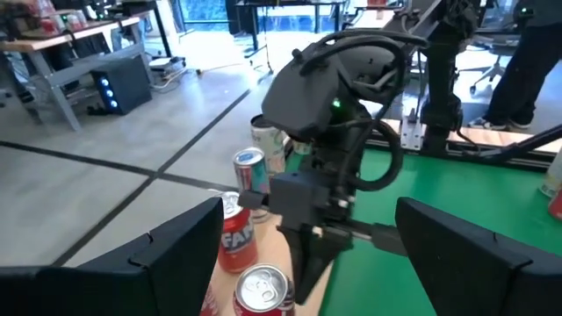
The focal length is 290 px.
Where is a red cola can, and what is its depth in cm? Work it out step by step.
Position in the image: (264, 292)
Endpoints: (234, 290), (293, 290)
Apparent size = 293 - 234 = 59 px
True size ≈ 6.1 cm
Depth = focal length × true size / apparent size = 290 × 6.1 / 59 = 30.0 cm
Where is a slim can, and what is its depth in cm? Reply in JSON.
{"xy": [268, 135], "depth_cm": 51.3}
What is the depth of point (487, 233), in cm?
7.4
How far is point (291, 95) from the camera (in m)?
0.24
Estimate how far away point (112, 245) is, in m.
1.55
